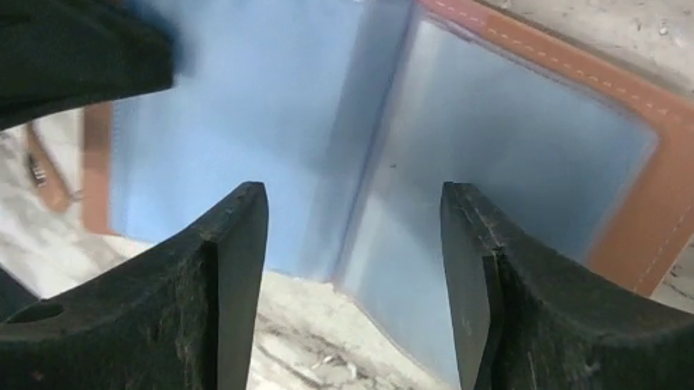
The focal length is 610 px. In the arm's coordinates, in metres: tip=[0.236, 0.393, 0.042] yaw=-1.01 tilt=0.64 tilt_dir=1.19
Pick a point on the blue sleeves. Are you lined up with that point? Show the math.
Blue sleeves: at (403, 116)
Going straight down, the gripper lands at: (386, 162)
Error right in the picture ~ 0.005 m
Error up in the picture ~ 0.015 m
Picture right, in the arm's axes = (cos(yaw), sin(yaw)) = (cos(-1.01), sin(-1.01)) = (0.532, -0.847)
Picture up, in the arm's axes = (-sin(yaw), cos(yaw)) = (0.847, 0.532)
Move = error right * picture right + error up * picture up = 0.005 * (0.532, -0.847) + 0.015 * (0.847, 0.532) = (0.015, 0.004) m
Goal = tip + move = (0.236, 0.393) + (0.015, 0.004) = (0.251, 0.397) m
Distance to move = sqrt(0.015**2 + 0.004**2) = 0.016 m
Lined up (within 0.02 m)? 0.016 < 0.02, so yes
